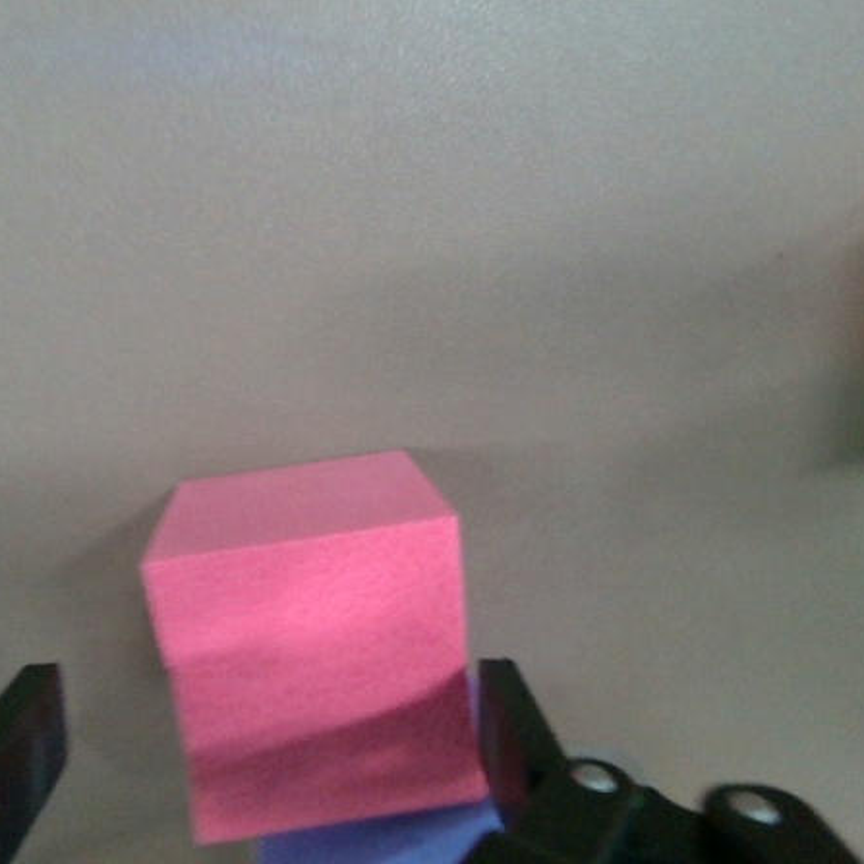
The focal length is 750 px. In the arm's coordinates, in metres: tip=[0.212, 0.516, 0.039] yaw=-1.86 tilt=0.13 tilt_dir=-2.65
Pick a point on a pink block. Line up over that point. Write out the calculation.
Pink block: at (310, 634)
Going straight down, the gripper lands at: (274, 675)
Gap right in the image ~ 0.007 m
Gap up in the image ~ 0.019 m
Image right, in the arm's axes = (cos(yaw), sin(yaw)) = (cos(-1.86), sin(-1.86)) = (-0.285, -0.958)
Image up, in the arm's axes = (-sin(yaw), cos(yaw)) = (0.958, -0.285)
Move = gap right * image right + gap up * image up = 0.007 * (-0.285, -0.958) + 0.019 * (0.958, -0.285) = (0.016, -0.012) m
Target = tip + move = (0.212, 0.516) + (0.016, -0.012) = (0.228, 0.504) m
Distance to move = sqrt(0.016**2 + (-0.012)**2) = 0.02000 m
Lined up to begin with (within 0.02 m)? 0.02000 >= 0.02, so no
